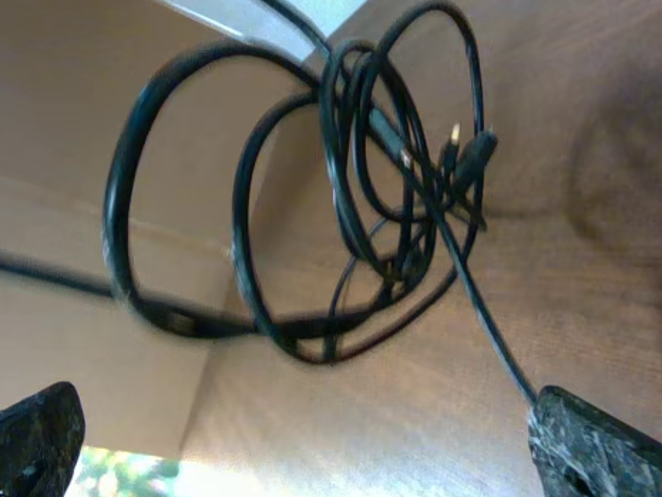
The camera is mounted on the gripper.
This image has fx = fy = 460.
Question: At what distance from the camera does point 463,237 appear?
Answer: 34.5 centimetres

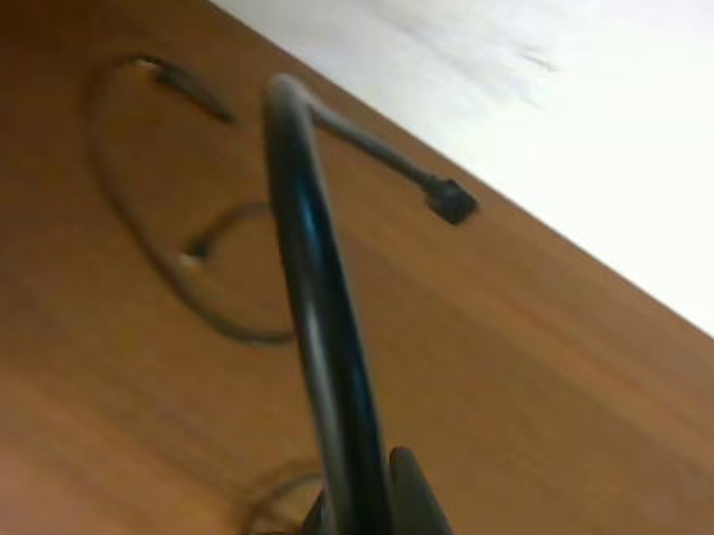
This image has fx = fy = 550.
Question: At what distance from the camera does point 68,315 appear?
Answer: 48.7 centimetres

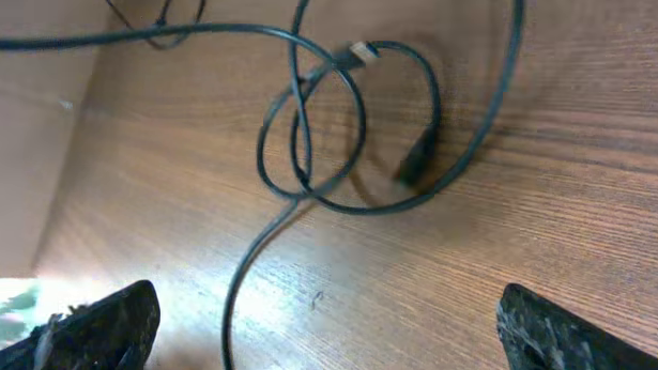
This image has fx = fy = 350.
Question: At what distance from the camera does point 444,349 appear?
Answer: 21.0 centimetres

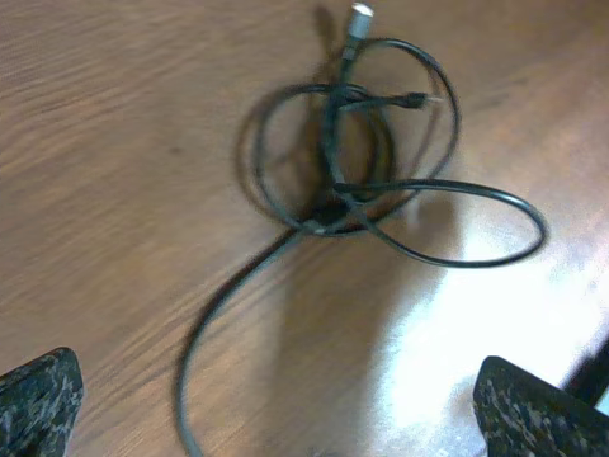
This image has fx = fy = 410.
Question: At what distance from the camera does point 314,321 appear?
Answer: 33.5 centimetres

